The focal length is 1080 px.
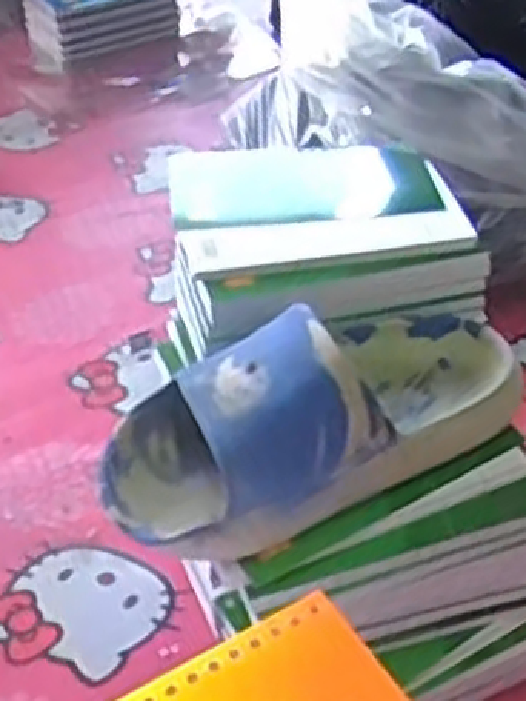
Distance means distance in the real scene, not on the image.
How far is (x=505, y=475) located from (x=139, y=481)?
147 mm

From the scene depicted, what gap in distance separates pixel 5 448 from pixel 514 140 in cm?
35.0

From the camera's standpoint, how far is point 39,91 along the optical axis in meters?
1.041

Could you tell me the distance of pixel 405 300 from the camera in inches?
19.51

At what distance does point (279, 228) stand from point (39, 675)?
231 mm

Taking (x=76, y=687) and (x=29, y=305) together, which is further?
(x=29, y=305)

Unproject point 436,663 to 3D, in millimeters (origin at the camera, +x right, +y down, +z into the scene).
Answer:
(72, 128, 457)

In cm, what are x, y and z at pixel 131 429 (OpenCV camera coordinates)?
(-5.2, 3.1, 45.0)

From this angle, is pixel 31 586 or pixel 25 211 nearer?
pixel 31 586

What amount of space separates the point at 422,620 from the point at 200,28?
32.66 inches

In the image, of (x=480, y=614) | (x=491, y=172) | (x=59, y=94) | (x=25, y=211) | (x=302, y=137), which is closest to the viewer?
(x=480, y=614)

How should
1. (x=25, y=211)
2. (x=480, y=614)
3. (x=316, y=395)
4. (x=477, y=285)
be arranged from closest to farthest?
(x=316, y=395) → (x=480, y=614) → (x=477, y=285) → (x=25, y=211)

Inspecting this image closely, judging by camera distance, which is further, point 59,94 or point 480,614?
point 59,94

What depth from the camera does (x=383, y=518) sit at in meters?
0.434

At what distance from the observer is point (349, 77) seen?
0.644 m

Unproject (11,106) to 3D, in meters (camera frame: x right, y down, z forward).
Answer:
(-0.233, -0.227, 1.012)

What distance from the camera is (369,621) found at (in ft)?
1.425

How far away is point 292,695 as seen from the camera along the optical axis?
294mm

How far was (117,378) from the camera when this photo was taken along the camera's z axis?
26.86 inches

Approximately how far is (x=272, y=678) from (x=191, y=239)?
9.71 inches

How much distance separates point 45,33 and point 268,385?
0.785 m

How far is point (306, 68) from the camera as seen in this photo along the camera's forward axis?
667 mm

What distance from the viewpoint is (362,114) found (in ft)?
2.130
